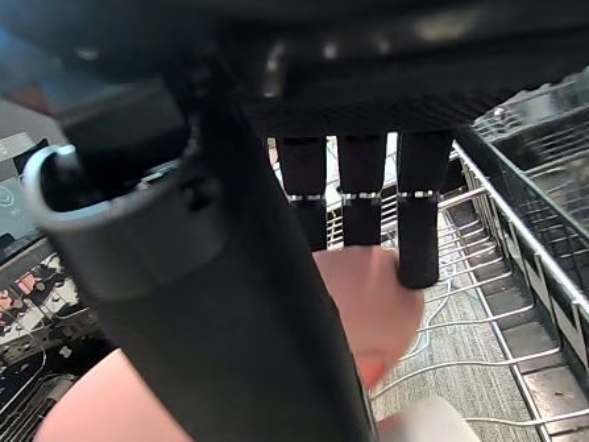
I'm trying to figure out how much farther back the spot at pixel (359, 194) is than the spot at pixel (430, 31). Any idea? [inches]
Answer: about 3.5in
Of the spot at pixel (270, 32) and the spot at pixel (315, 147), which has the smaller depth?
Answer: the spot at pixel (270, 32)
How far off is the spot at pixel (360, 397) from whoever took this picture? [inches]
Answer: about 3.1in
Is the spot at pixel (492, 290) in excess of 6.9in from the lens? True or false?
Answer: true
